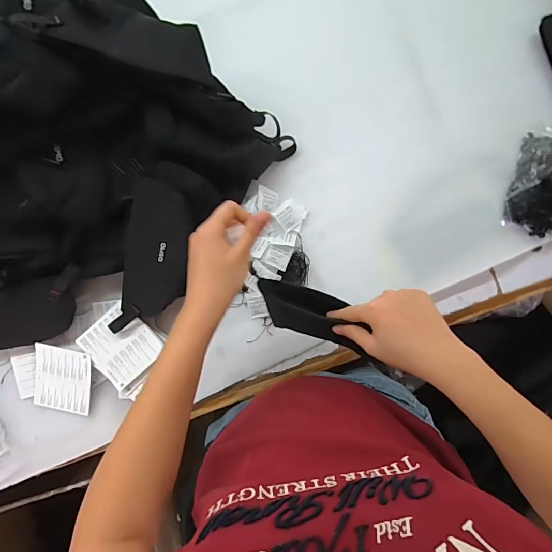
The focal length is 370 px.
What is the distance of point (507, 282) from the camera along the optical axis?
57.2cm

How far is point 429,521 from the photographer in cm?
19.4

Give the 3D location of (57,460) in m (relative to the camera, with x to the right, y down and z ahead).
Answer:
(-0.331, 0.284, 0.579)

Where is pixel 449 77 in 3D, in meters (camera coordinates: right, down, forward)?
(0.292, -0.329, 0.634)

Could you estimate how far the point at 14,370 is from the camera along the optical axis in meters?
0.598

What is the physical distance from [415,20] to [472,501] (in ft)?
2.379

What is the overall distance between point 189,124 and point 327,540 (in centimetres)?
50.3

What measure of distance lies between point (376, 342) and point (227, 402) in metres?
0.306

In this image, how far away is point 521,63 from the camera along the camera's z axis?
0.600m

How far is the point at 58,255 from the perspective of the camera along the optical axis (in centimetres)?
54.1

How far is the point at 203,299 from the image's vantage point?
15.00 inches

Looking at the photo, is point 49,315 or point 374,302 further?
point 49,315

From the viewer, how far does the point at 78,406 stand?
22.71 inches

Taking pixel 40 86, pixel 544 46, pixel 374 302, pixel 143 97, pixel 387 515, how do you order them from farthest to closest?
pixel 544 46 > pixel 143 97 > pixel 40 86 > pixel 374 302 > pixel 387 515

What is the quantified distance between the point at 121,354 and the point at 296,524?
42.8 cm

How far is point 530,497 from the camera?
0.314 m

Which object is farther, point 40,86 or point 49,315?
point 49,315

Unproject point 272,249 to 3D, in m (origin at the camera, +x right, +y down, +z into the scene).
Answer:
(-0.004, -0.038, 0.581)

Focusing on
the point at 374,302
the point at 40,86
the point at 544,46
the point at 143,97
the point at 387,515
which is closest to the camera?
the point at 387,515

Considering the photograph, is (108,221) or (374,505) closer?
(374,505)

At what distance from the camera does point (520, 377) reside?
31.79 inches

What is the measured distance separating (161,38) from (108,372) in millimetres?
451

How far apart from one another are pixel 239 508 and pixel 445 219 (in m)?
0.527
